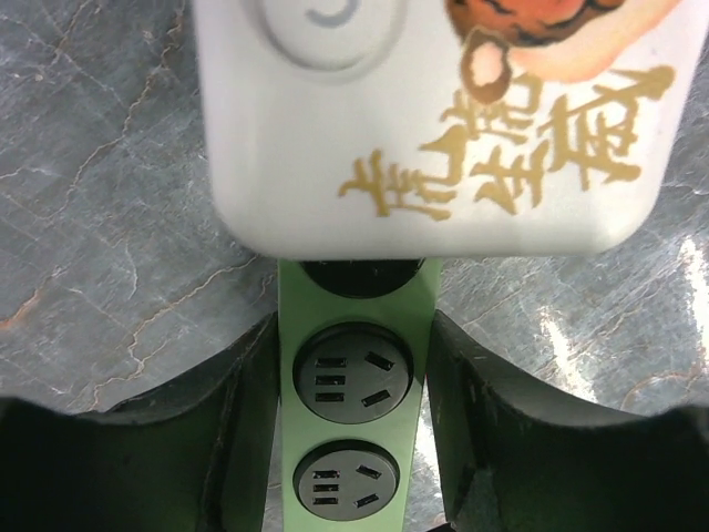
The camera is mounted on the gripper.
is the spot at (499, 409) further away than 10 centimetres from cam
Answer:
no
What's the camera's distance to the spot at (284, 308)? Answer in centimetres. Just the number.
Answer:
12.5
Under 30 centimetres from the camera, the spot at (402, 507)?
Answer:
yes
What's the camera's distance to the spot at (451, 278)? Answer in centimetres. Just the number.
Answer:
15.5
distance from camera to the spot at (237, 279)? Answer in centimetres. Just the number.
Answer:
14.9
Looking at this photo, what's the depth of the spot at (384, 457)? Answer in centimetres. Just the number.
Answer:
14.7
